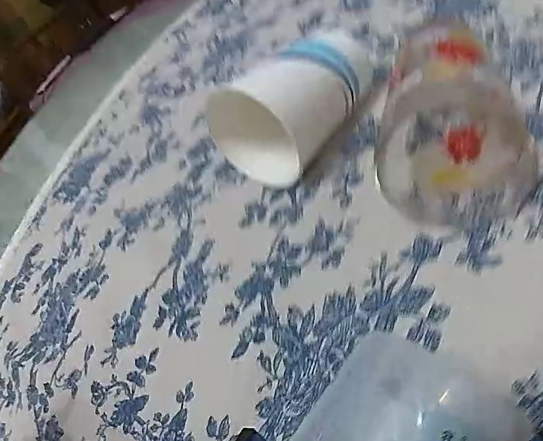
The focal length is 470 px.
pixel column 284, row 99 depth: 0.23 metres
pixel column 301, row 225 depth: 0.24 metres
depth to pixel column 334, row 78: 0.25 metres
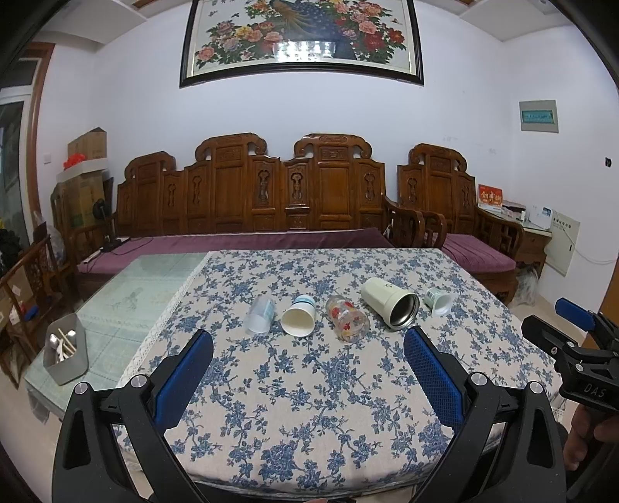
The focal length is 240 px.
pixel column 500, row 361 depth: 0.36 metres
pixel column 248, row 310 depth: 0.57 metres
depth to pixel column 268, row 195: 1.52 metres
